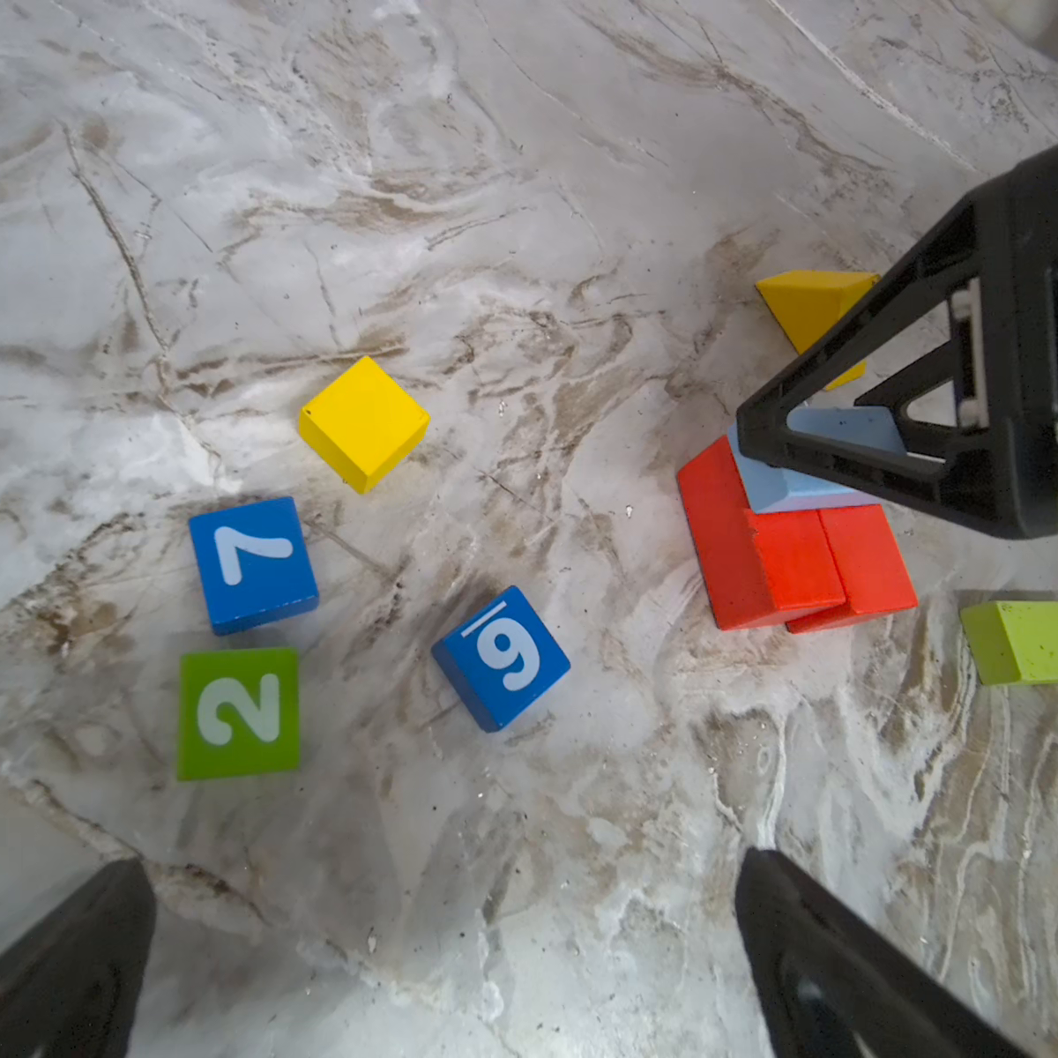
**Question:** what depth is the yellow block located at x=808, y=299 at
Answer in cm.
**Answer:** Approximately 26.0 centimeters.

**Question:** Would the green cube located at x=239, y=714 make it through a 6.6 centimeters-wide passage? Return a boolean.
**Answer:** true

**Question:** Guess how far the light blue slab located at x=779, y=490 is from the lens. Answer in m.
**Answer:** Around 0.188 meters.

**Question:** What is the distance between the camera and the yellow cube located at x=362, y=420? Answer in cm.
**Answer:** Close to 18.9 centimeters.

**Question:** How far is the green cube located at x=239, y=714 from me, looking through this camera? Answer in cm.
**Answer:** 15.4 centimeters.

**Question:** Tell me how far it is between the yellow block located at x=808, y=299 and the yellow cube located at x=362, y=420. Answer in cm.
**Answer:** Roughly 20.8 centimeters.

